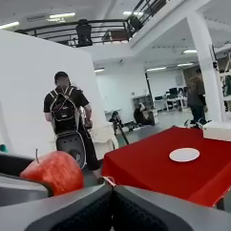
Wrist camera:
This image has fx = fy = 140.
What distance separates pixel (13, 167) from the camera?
18 centimeters

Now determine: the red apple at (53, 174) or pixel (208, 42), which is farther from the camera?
pixel (208, 42)

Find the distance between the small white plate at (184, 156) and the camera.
68 centimeters

